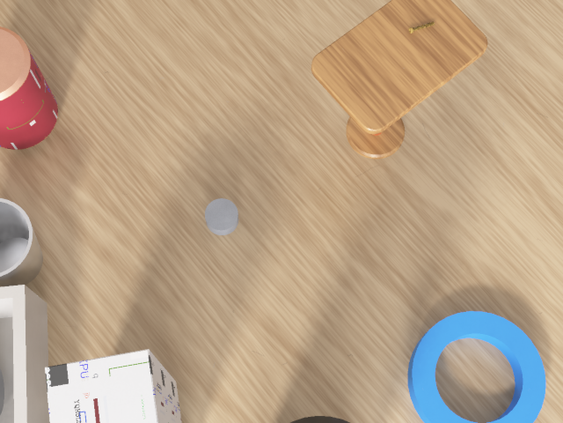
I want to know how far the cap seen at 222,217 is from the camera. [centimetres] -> roughly 77.1 centimeters
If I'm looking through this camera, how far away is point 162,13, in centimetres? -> roughly 85.3 centimeters
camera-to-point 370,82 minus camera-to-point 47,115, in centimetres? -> roughly -12.3 centimeters
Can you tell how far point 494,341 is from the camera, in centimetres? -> roughly 74.4 centimeters
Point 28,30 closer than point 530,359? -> no
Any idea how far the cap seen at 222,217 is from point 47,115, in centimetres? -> roughly 18.9 centimeters
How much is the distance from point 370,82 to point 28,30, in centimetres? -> roughly 38.2 centimeters
